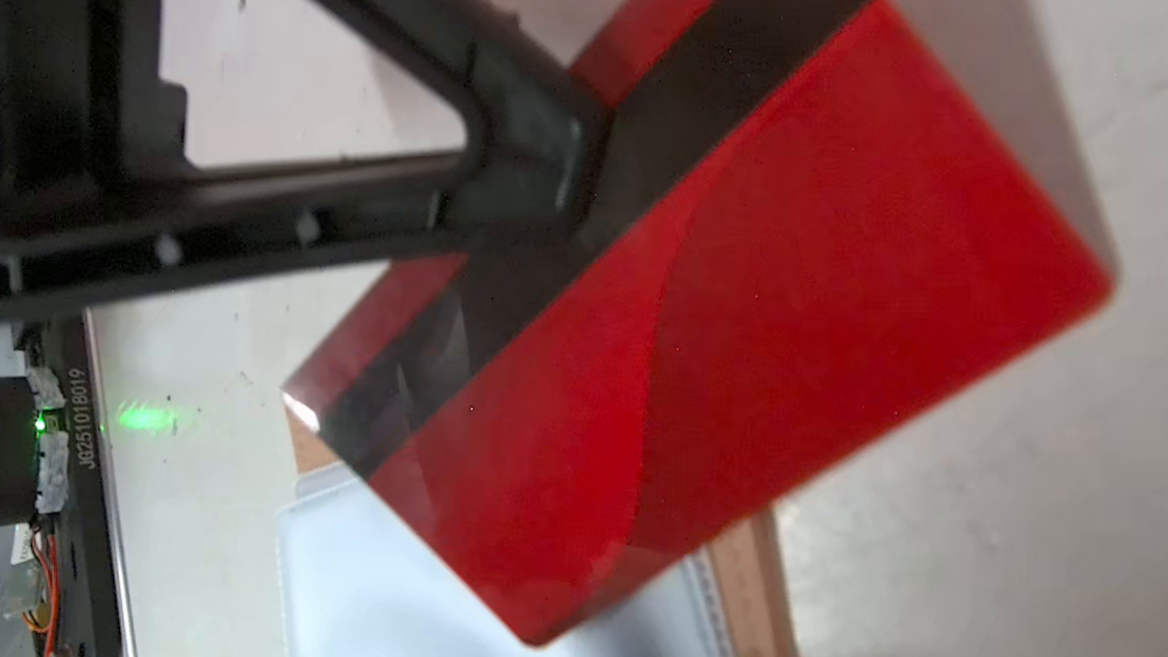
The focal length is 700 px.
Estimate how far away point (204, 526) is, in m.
0.224
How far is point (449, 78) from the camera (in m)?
0.073
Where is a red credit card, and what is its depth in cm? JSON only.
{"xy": [820, 254], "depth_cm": 7.5}
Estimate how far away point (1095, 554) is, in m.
0.069
